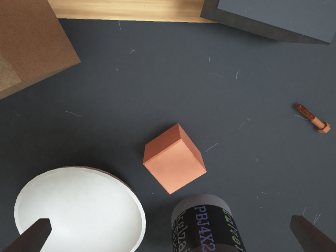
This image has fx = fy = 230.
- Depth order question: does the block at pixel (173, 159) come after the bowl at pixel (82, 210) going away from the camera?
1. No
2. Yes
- 1. No
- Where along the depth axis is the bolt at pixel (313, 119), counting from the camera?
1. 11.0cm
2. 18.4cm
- 2. 18.4cm
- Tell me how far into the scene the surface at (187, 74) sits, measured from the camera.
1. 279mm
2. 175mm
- 2. 175mm
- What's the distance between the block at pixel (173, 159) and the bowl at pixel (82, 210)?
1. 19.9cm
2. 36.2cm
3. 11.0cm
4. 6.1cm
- 3. 11.0cm
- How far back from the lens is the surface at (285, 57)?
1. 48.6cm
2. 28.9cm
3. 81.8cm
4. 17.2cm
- 4. 17.2cm
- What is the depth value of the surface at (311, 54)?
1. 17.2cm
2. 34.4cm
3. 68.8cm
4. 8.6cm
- 1. 17.2cm
